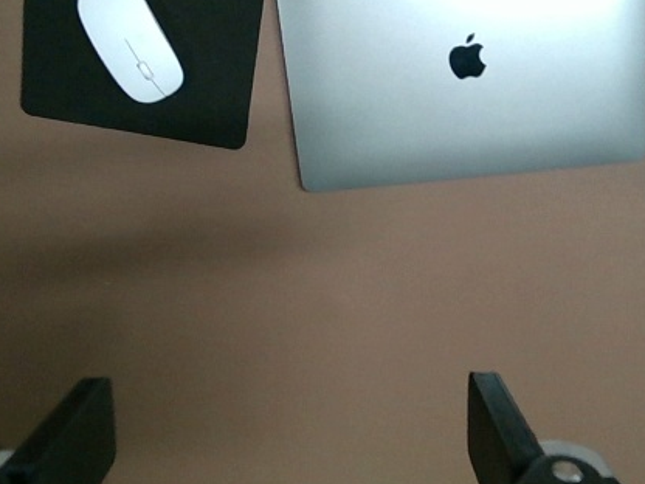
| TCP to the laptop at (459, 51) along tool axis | 352 millimeters |
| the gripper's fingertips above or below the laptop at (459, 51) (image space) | below |
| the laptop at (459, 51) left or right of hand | right |
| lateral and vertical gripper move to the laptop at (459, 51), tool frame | 117 millimeters to the right / 123 millimeters up |
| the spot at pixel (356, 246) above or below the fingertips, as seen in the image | above |
